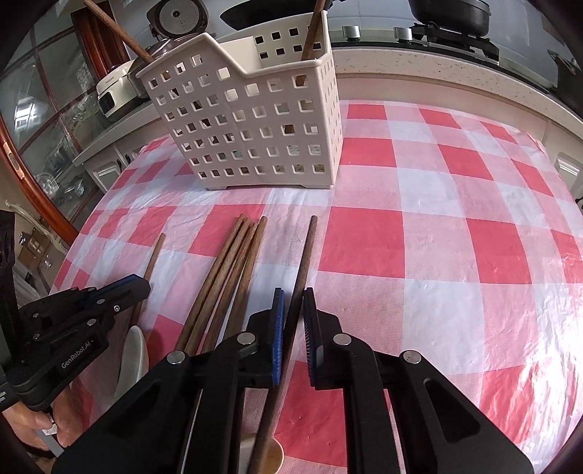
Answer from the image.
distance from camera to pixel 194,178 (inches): 10
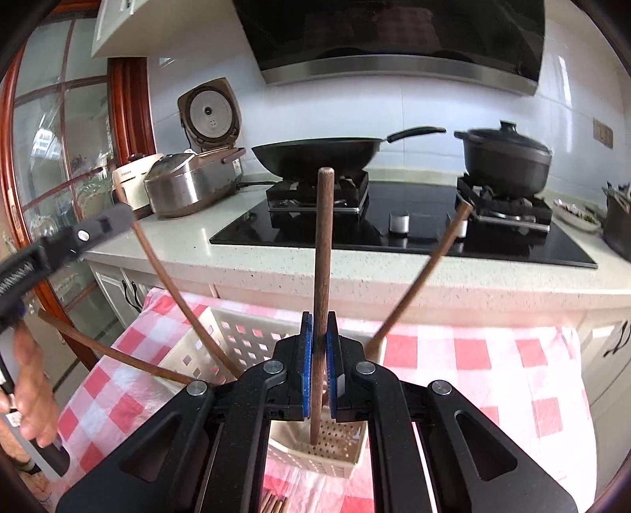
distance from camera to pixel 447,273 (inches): 12
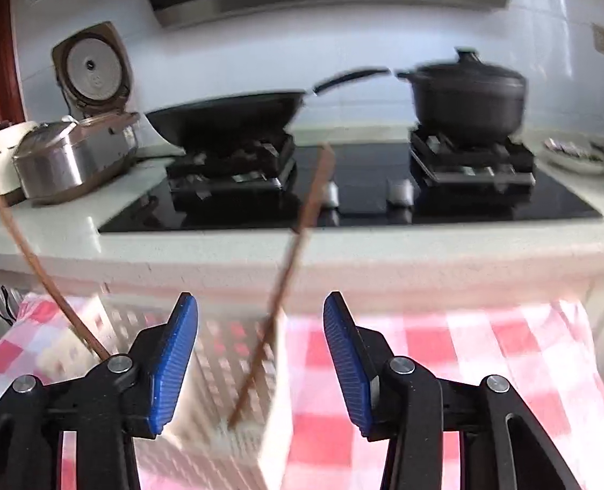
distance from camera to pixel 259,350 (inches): 8
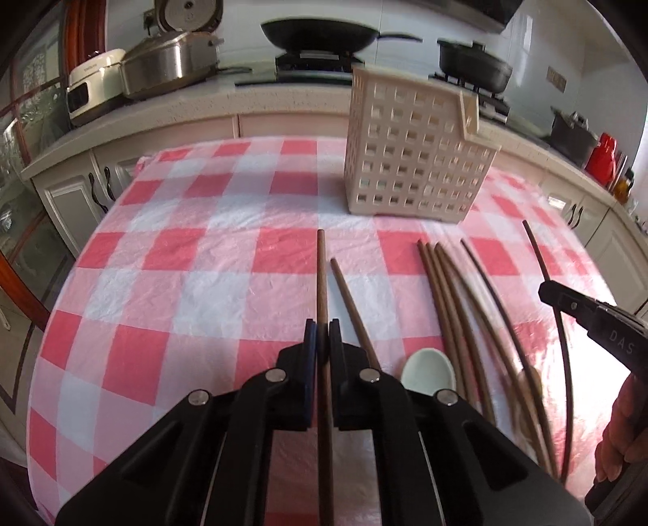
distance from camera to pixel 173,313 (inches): 7
